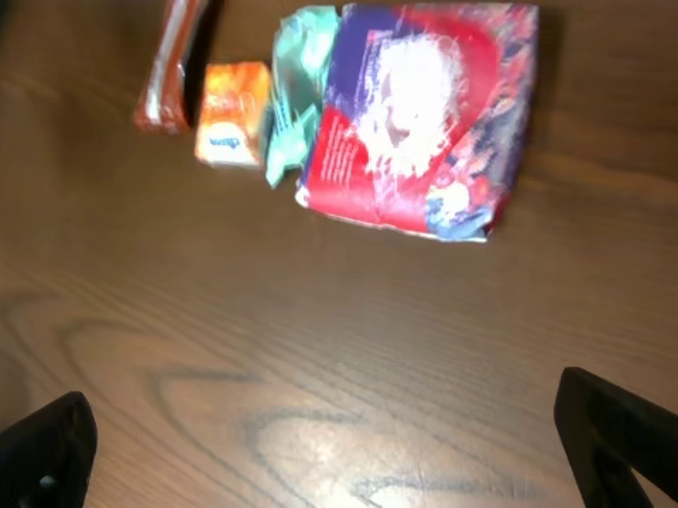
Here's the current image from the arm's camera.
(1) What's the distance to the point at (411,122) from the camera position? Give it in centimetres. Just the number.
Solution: 25.7
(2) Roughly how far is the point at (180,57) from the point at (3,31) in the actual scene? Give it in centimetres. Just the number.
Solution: 27.4
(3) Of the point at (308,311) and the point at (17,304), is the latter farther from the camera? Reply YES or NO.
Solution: YES
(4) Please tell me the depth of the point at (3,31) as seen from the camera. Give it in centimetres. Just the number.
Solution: 45.7
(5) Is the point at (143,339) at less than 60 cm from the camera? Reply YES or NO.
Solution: YES
